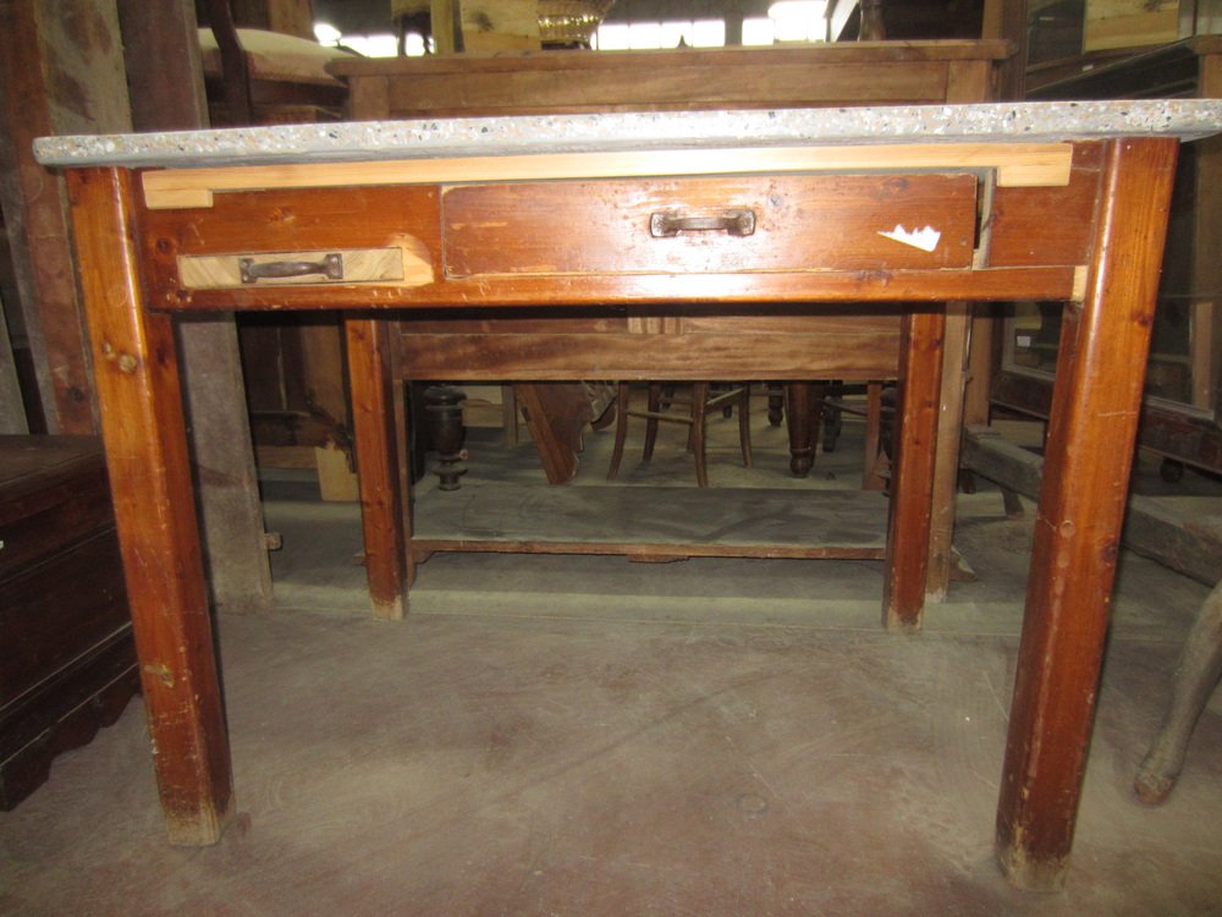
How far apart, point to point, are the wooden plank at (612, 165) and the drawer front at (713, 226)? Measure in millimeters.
It's about 115 mm.
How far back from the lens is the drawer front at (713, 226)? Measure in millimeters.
Its depth is about 844 mm.
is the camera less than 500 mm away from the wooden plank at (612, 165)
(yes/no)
no
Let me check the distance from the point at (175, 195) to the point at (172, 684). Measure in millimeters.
~551 mm
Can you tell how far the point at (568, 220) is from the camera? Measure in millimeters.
Close to 859 mm.
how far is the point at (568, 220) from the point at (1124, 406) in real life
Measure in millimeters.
approx 583 mm
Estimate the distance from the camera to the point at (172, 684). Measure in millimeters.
The point at (172, 684) sits about 1003 mm away.
